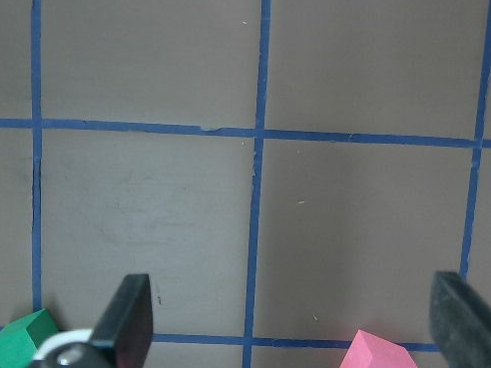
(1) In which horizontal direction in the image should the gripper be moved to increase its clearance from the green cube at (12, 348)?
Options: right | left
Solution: right
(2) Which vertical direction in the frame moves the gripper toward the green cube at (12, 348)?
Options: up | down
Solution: down
